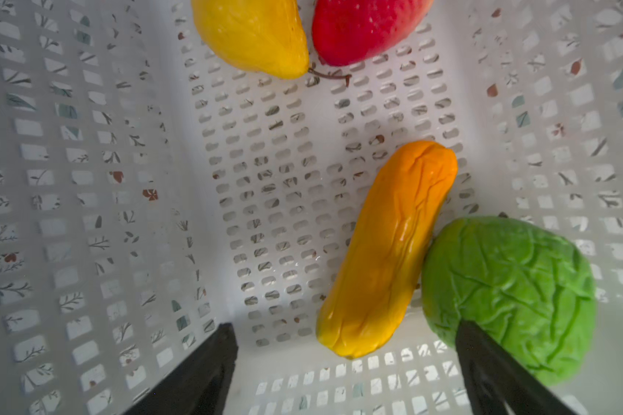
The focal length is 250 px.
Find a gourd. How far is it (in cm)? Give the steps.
Pixel: (362, 313)
Opposite edges: (344, 356), (432, 142)
Apparent span = √((432 - 344)² + (356 - 142)²) = 231 px
Real span ≈ 11.6 cm
Depth = focal length × real span / apparent span = 250 × 11.6 / 231 = 12.6 cm
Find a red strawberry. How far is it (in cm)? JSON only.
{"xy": [369, 10], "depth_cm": 12.4}
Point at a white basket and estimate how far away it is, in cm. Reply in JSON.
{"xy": [184, 176], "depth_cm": 16.9}
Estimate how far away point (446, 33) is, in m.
0.16
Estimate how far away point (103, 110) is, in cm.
13.5
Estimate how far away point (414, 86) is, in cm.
16.3
